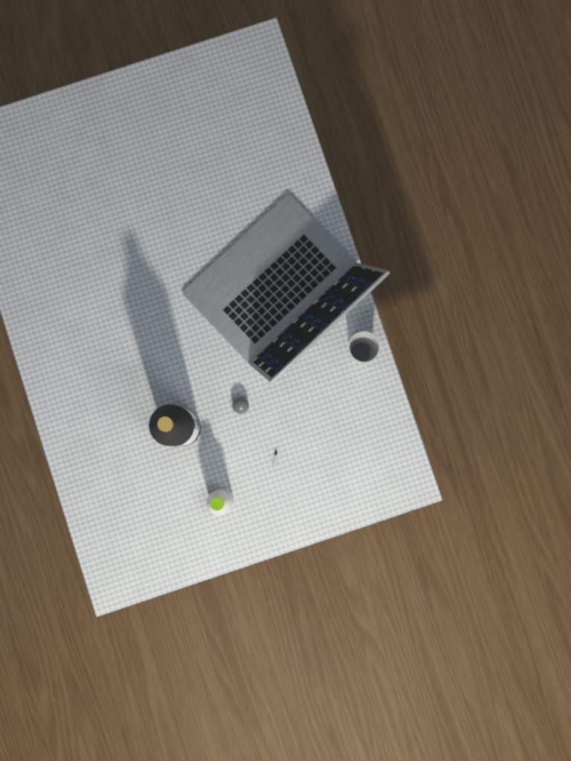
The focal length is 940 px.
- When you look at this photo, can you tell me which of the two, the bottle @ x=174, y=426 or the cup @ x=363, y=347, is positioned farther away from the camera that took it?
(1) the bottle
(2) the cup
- (2) the cup
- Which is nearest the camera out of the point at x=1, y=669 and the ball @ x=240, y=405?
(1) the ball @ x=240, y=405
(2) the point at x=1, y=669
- (1) the ball @ x=240, y=405
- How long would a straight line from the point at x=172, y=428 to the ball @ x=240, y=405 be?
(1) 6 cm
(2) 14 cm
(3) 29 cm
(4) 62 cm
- (3) 29 cm
